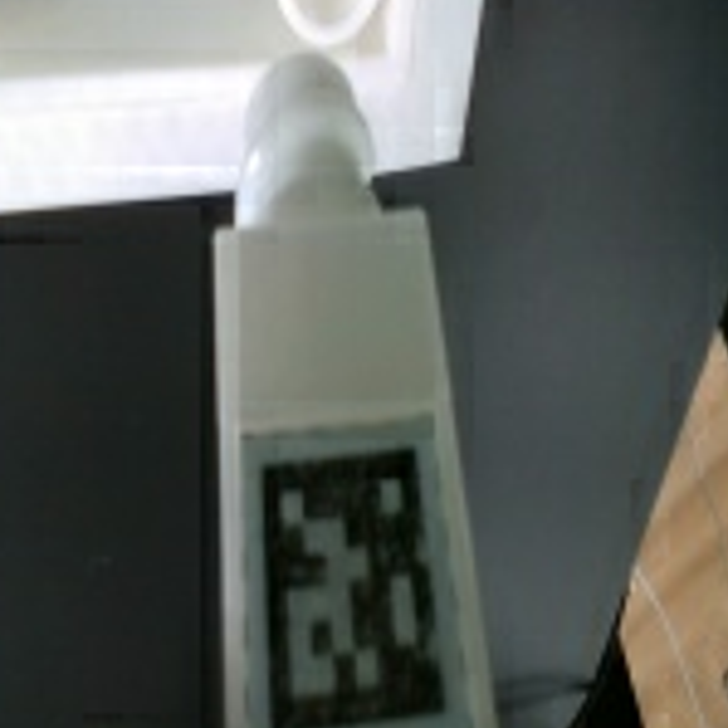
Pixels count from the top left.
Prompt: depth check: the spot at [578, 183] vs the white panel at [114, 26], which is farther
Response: The spot at [578, 183]

